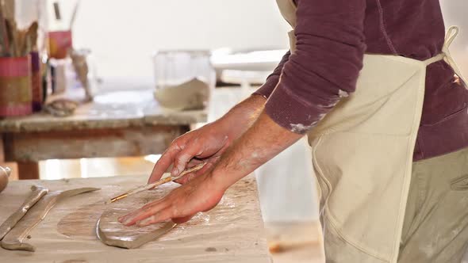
How long do you think the paintbrush near [156, 183] is? Answer in m.

0.17 metres.

how far away is the paintbrush near [156, 183] from the camera in this shot
Answer in m.

1.58 metres.

